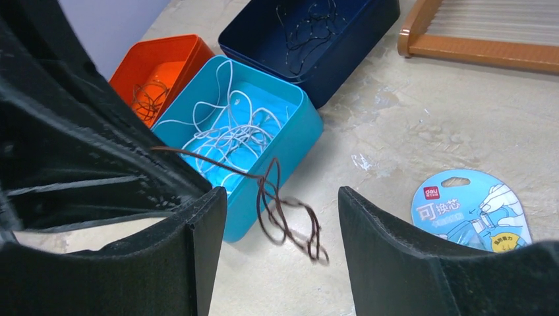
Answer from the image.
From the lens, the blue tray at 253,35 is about 44.1 centimetres away.
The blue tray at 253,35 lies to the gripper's left.
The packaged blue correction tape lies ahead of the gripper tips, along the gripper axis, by 3.8 centimetres.
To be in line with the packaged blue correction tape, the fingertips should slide 15.5 centimetres right.
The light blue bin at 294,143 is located 16.0 centimetres from the end effector's fingertips.
